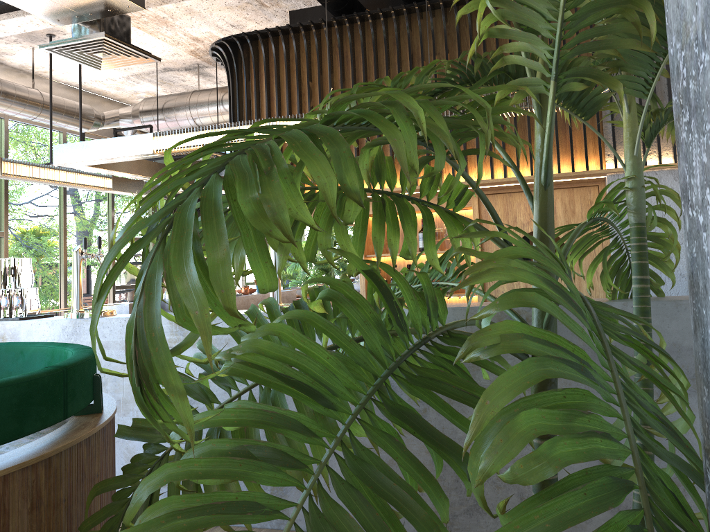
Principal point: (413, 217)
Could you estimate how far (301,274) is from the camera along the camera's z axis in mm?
14525

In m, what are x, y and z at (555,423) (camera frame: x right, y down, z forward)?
(0.20, 0.29, 0.85)

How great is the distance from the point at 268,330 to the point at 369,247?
4.30 meters

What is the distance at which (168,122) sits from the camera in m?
8.68

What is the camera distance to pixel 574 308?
1.09m

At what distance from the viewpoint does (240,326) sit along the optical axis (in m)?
0.97

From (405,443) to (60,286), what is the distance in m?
7.87

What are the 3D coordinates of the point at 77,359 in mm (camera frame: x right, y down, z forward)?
(-1132, 482, 2072)

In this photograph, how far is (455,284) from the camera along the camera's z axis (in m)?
2.42

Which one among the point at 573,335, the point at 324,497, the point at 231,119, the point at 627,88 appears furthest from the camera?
the point at 231,119

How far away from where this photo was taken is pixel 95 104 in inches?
391

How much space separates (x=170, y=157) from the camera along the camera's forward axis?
1.24m

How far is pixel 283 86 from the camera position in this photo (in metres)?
5.35

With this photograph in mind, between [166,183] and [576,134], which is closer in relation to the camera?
[166,183]

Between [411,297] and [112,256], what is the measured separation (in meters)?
0.81

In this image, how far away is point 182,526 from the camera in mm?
1066

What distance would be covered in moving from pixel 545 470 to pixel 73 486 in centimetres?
167

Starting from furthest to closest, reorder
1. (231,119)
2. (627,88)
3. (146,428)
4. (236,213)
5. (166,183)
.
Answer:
1. (231,119)
2. (627,88)
3. (146,428)
4. (166,183)
5. (236,213)

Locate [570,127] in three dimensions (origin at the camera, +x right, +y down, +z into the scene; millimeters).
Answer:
(1170, -663, 4584)

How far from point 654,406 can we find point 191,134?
12.7 ft

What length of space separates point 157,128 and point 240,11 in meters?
2.63

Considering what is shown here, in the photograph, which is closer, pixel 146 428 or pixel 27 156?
pixel 146 428
